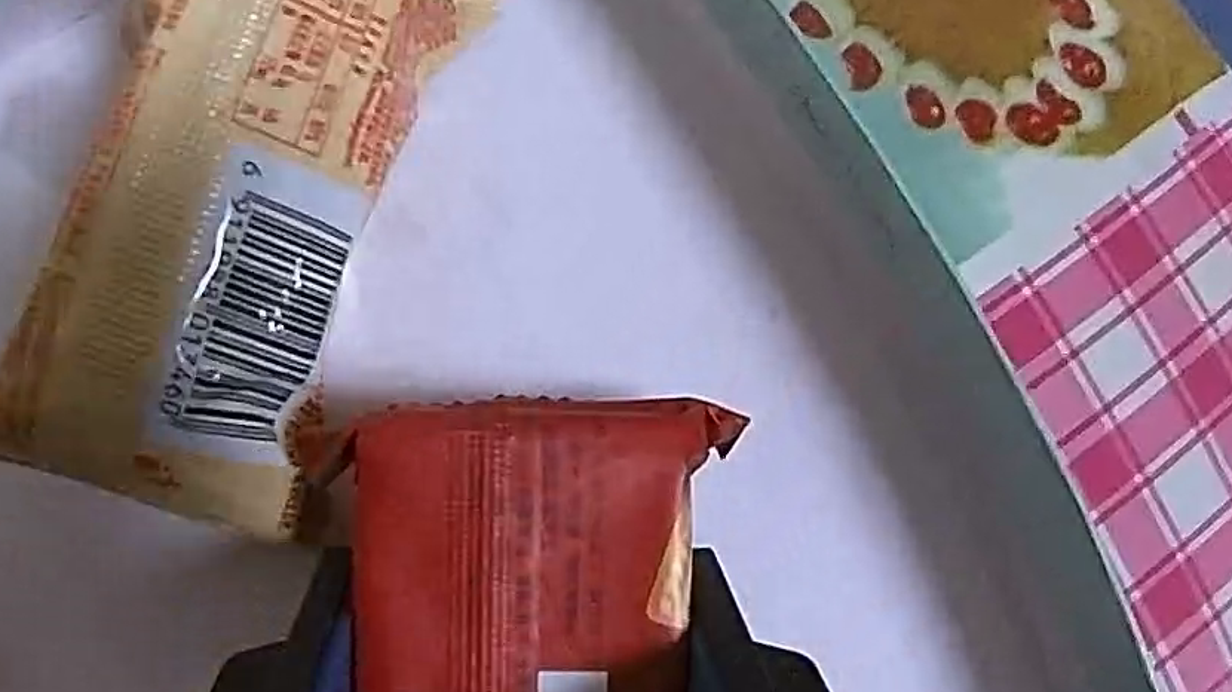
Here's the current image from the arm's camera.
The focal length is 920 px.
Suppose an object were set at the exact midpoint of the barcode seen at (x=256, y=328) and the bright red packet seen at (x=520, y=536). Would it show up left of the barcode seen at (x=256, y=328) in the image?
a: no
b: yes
a
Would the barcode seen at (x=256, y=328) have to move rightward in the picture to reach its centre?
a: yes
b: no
a
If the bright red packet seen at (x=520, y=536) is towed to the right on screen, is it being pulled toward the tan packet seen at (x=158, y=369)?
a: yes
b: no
b
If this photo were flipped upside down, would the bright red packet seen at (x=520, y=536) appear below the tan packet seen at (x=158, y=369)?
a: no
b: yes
a
